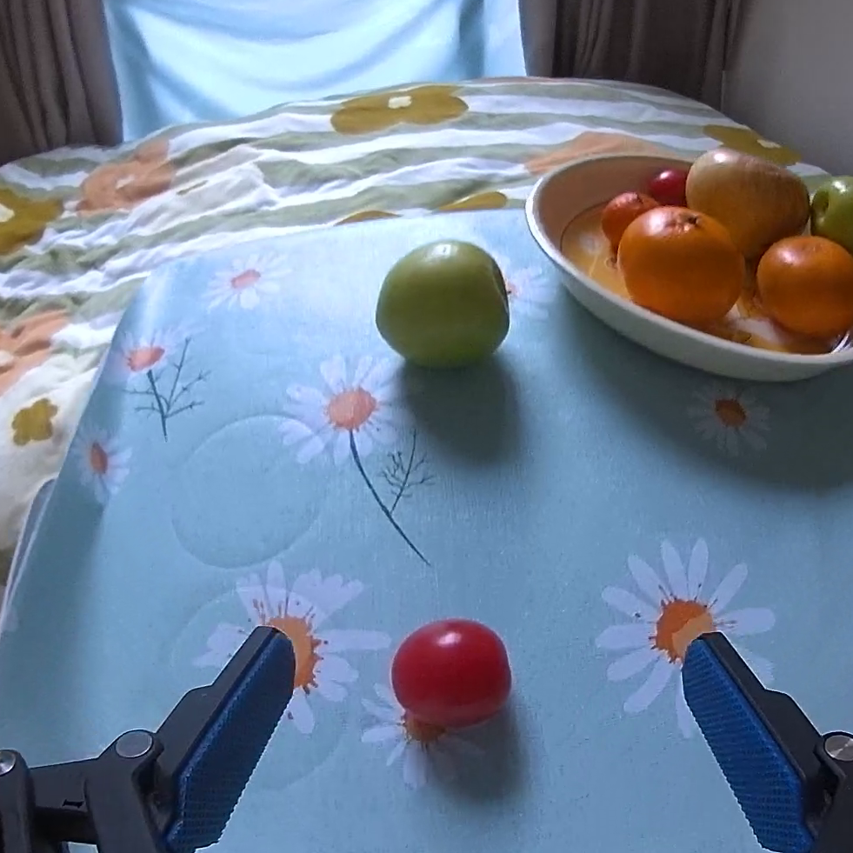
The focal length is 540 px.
- the small red tomato width: 0.033 m
- the small red tomato at (452, 671) / the daisy-print tablecloth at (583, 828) distance: 0.063 m
